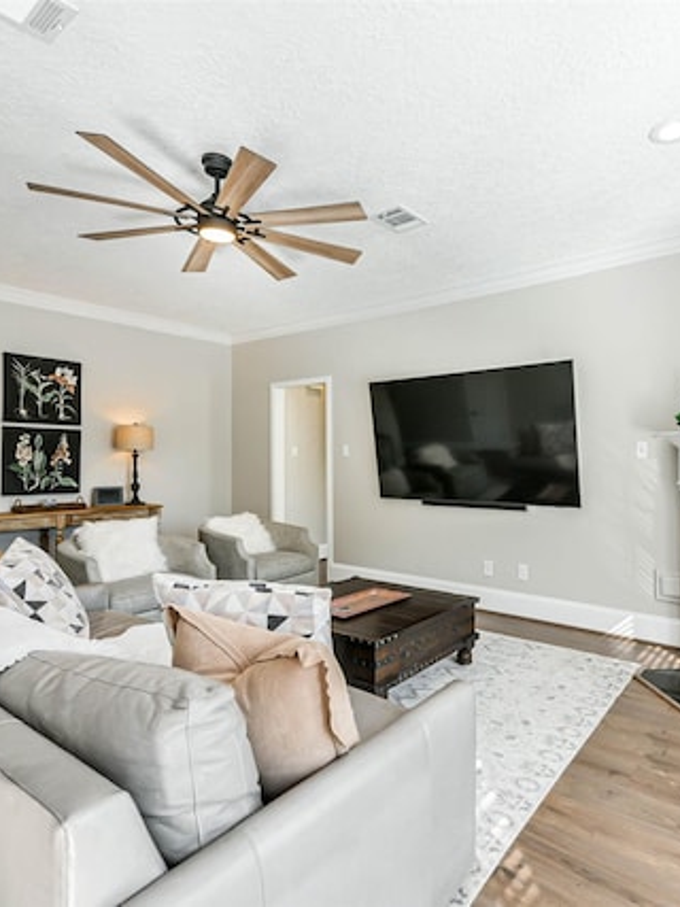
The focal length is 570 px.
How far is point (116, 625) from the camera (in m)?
2.68
